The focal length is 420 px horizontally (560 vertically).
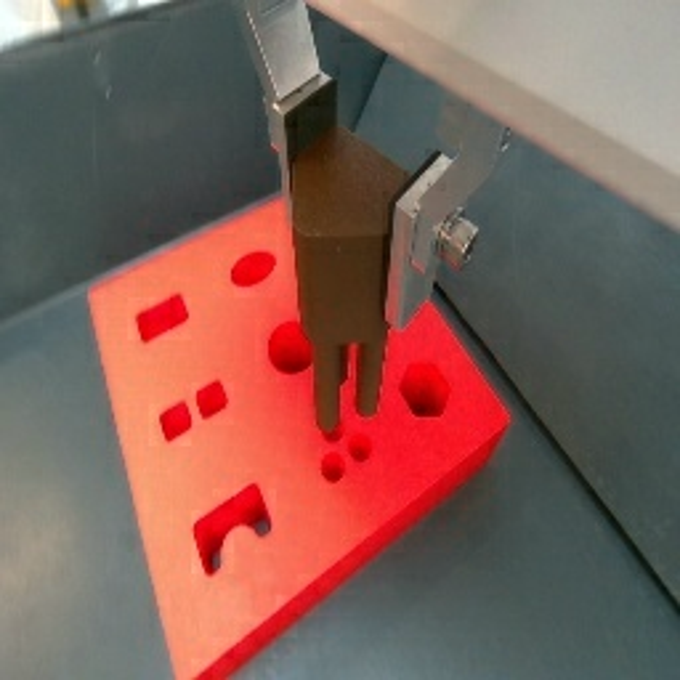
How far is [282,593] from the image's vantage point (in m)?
0.225

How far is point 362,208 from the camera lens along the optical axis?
0.438 ft

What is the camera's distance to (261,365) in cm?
29.2

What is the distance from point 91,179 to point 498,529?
1.292 ft

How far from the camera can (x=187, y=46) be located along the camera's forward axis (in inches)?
14.02

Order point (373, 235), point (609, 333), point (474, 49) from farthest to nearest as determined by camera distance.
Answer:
point (609, 333) → point (373, 235) → point (474, 49)

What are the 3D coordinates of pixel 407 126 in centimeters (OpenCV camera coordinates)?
(7.6, -16.2, 41.7)

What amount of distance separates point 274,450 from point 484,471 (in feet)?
0.528

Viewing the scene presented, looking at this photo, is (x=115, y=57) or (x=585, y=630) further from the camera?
(x=115, y=57)

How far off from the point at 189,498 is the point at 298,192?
171 mm

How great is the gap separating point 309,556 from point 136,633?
0.402 ft

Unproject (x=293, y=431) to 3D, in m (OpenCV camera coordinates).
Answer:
(-0.025, 0.045, 0.269)

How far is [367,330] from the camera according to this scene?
160 millimetres

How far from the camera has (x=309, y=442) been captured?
10.49 inches

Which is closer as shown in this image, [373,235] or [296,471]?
[373,235]

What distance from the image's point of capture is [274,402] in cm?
27.9

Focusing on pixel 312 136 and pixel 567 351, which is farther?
pixel 567 351

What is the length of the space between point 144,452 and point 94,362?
0.130 m

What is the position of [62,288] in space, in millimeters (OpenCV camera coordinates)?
(-252, -36, 383)

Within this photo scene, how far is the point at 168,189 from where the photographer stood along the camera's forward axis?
399mm

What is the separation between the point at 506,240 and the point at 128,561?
13.44 inches

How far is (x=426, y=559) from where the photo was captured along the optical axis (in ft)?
0.927

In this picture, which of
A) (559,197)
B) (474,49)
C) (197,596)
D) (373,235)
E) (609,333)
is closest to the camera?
(474,49)
